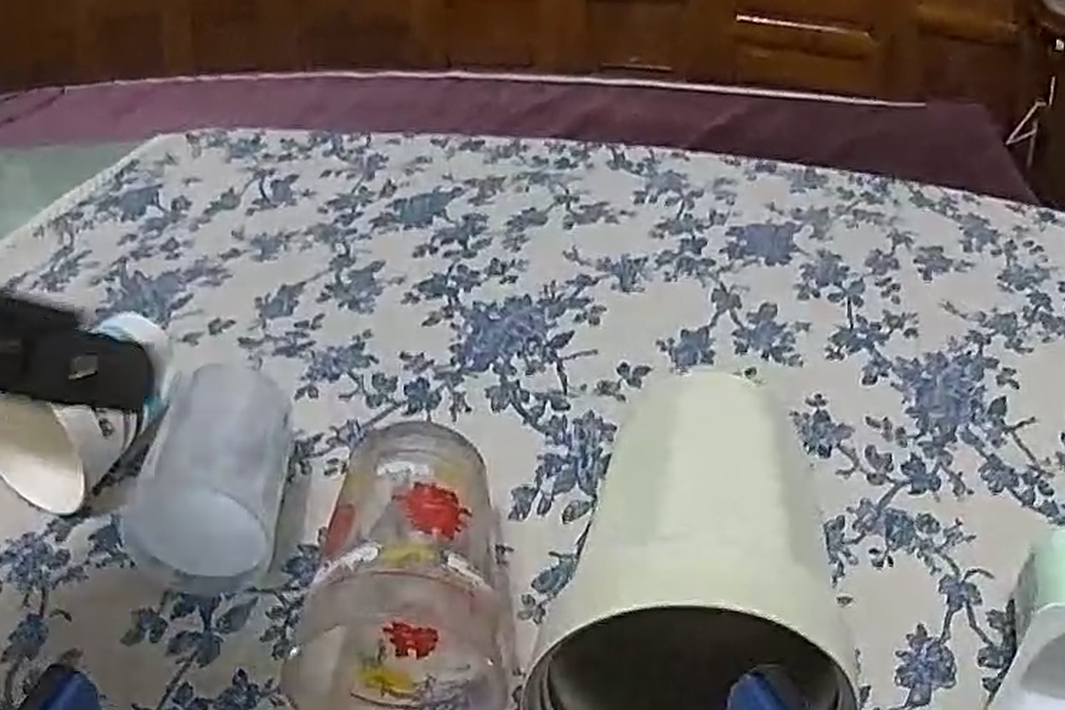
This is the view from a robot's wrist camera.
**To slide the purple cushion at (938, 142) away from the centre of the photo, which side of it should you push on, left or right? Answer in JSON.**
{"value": "left"}

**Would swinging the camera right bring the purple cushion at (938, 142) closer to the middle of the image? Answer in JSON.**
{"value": "yes"}

